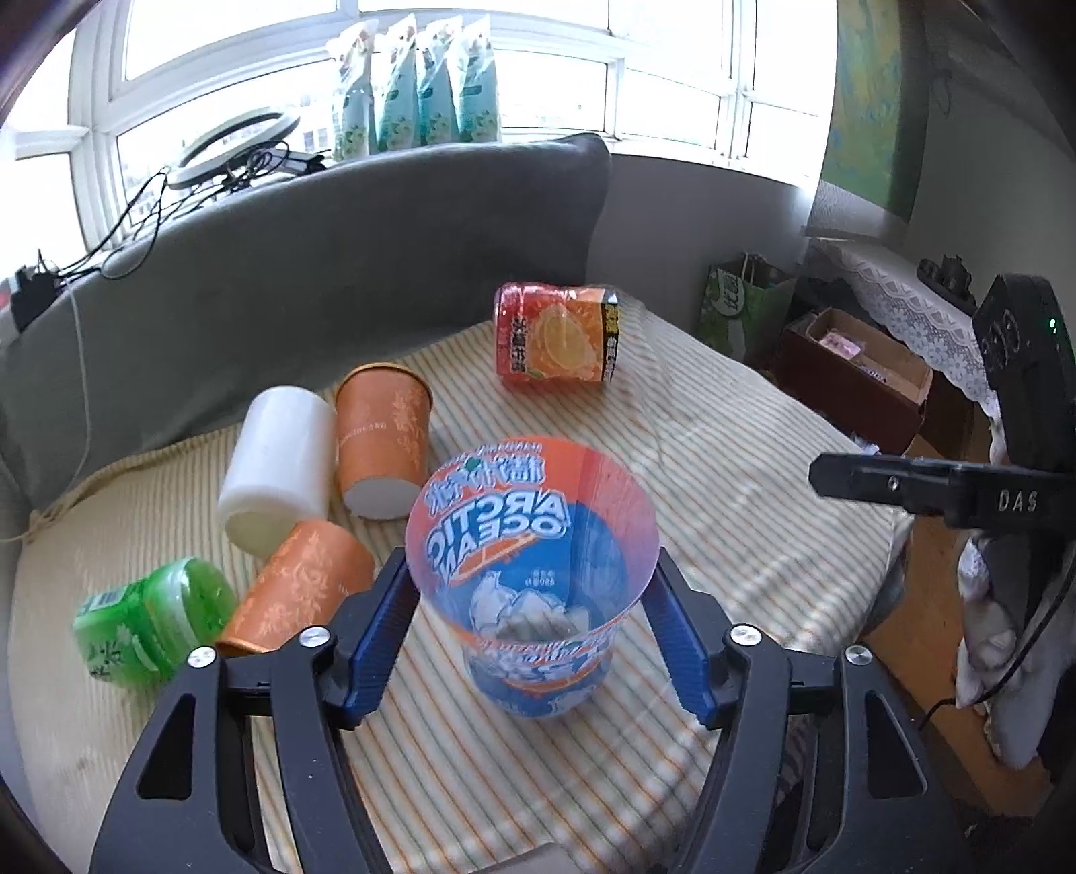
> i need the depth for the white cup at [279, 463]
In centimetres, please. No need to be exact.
about 20 cm
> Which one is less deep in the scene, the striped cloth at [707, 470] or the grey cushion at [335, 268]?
the striped cloth
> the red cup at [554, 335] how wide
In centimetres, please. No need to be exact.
about 9 cm
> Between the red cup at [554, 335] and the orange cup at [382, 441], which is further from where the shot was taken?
the red cup
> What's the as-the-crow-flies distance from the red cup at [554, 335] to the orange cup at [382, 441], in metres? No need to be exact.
about 0.15 m
